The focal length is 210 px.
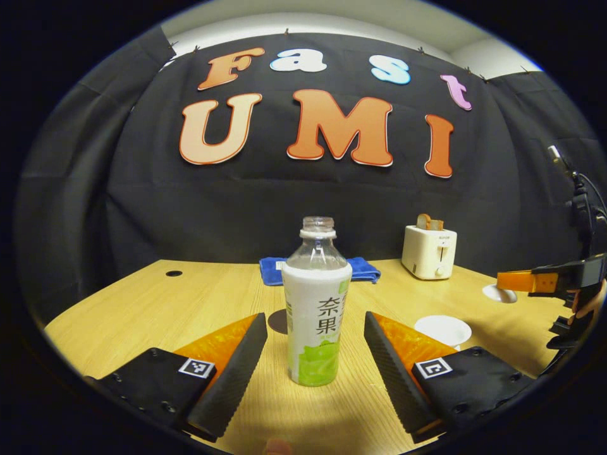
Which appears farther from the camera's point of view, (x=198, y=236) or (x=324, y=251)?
(x=198, y=236)

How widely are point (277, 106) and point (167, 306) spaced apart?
0.778m

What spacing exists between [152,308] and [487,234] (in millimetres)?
1419

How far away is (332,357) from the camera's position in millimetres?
163

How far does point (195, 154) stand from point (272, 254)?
1.626 ft

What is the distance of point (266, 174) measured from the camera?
648 millimetres

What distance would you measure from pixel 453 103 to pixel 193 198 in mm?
1360

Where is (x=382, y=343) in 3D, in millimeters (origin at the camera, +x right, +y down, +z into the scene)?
(45, 77, 93)

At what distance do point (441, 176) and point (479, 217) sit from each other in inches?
14.66

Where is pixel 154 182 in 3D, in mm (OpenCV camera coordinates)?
(-555, -189, 585)

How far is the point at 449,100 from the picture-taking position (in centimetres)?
66.3

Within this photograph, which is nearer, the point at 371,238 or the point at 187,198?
the point at 187,198

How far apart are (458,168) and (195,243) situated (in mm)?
1169

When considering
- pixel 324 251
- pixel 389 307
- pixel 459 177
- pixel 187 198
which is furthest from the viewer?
pixel 459 177

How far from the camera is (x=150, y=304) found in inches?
12.84

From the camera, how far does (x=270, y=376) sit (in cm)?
18.6

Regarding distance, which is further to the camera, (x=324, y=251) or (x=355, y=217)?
(x=355, y=217)

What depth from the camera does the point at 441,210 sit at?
2.368 ft

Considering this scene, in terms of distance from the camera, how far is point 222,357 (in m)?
0.077

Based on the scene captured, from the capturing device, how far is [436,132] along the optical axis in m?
0.662

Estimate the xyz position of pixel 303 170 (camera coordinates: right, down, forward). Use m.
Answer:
(-0.003, -0.219, 0.659)

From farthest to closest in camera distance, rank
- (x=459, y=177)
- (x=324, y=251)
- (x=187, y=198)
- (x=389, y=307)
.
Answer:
(x=459, y=177)
(x=187, y=198)
(x=389, y=307)
(x=324, y=251)

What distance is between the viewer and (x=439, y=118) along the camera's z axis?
0.655 meters
